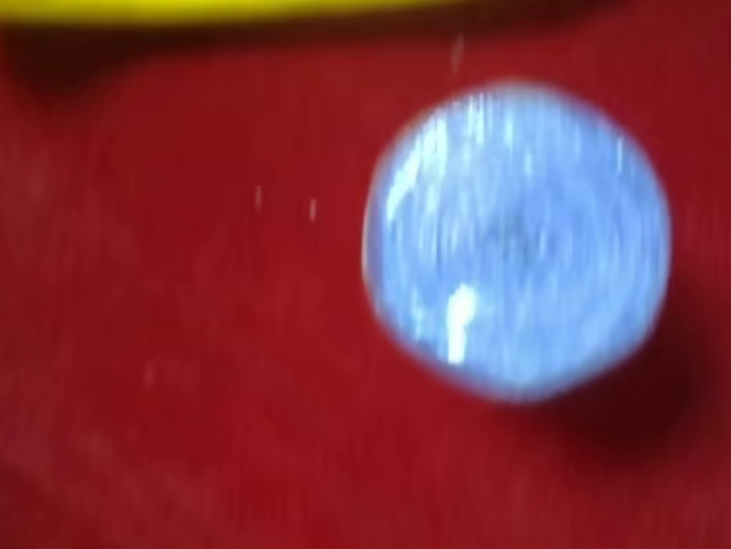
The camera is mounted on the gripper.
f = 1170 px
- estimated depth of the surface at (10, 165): 36 cm.
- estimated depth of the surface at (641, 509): 37 cm.
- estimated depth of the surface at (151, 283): 36 cm.
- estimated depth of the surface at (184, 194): 36 cm.
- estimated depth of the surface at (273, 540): 37 cm.
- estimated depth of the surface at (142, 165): 36 cm.
